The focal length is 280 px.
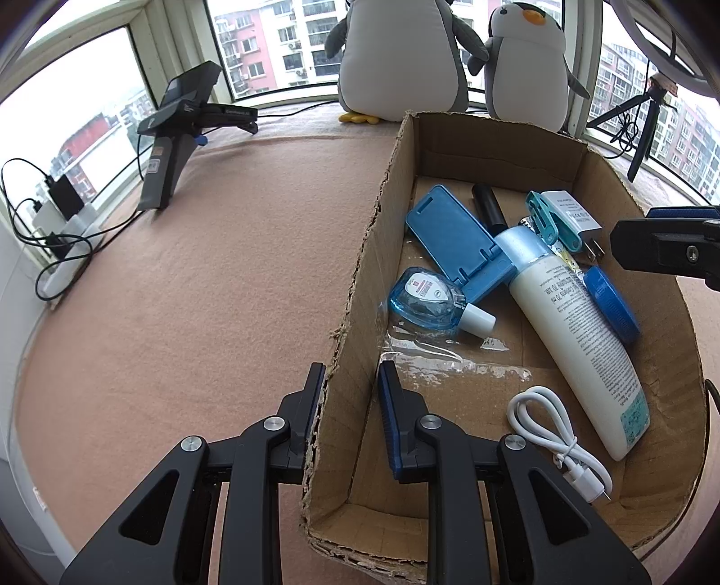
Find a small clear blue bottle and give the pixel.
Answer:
(428,296)

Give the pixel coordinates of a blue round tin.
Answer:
(612, 301)

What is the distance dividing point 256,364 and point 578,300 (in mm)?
170

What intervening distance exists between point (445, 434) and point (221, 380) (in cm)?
12.7

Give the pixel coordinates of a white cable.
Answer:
(558, 441)

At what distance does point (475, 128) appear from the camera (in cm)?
16.0

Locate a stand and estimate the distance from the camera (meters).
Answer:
(179, 134), 0.225 meters

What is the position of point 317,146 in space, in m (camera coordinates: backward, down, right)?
(-0.270, -0.157, -0.050)

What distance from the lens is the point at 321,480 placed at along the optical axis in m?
0.066

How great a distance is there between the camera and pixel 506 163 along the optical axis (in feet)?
0.566

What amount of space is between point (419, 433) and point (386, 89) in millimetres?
329

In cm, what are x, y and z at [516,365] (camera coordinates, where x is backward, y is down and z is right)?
(-11.7, 4.0, 7.9)

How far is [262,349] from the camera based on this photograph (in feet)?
0.475

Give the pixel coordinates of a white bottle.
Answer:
(575, 333)

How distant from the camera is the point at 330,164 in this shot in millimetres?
242

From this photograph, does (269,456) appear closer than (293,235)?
Yes

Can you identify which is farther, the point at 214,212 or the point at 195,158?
the point at 195,158

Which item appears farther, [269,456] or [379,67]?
[379,67]

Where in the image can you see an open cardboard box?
(373, 251)

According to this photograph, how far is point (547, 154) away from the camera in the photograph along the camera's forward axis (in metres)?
0.152

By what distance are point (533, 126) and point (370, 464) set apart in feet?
0.773

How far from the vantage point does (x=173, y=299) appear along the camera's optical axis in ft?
0.565

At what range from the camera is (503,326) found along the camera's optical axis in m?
0.130
